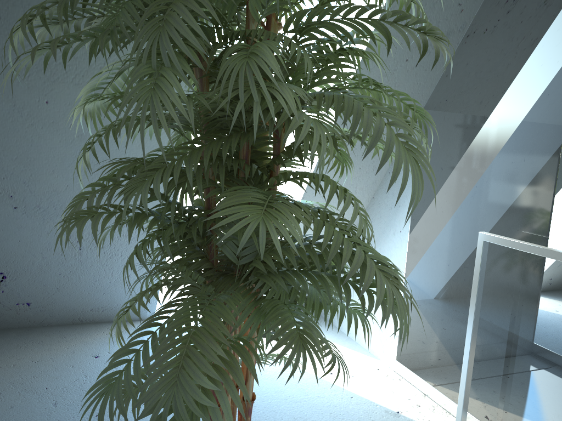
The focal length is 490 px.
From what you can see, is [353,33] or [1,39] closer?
[353,33]

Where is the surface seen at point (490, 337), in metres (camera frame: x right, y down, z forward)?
(0.85, 0.52, 1.98)

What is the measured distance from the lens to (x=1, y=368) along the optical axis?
231 cm

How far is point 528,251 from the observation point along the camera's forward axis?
5.48ft

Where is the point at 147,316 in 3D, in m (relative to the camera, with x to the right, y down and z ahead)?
(-0.83, 0.66, 3.04)

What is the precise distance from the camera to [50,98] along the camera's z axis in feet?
6.07

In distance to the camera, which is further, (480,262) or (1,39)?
(480,262)

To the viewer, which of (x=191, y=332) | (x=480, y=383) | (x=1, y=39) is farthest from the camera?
(x=480, y=383)

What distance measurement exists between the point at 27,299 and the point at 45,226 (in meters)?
0.58

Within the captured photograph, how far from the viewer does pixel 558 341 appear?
1.70 meters

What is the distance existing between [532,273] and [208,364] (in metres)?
1.44

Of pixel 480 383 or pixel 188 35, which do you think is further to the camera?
pixel 480 383

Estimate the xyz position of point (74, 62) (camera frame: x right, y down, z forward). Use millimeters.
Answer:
(-752, -540, 1775)

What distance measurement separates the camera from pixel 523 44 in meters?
1.85

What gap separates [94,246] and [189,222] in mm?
1566

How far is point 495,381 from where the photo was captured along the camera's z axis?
1955 mm

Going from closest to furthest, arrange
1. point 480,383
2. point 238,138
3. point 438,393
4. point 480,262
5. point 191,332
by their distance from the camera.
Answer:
point 191,332 < point 238,138 < point 480,262 < point 480,383 < point 438,393

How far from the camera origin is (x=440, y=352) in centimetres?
225

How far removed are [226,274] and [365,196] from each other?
5.52 feet

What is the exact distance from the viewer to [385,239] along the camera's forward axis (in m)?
2.67

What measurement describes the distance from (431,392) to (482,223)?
860 mm

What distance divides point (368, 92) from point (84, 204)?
5.05 ft

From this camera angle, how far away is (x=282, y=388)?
2305 millimetres
